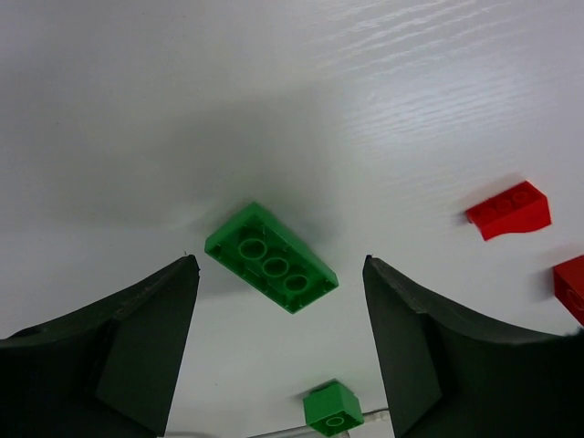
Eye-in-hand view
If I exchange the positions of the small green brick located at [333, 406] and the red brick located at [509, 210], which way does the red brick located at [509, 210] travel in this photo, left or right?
left
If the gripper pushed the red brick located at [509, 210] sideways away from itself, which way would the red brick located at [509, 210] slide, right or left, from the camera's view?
right
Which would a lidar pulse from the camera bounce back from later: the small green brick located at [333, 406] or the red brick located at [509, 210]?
the small green brick
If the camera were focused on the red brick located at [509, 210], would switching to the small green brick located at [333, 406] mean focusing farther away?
yes
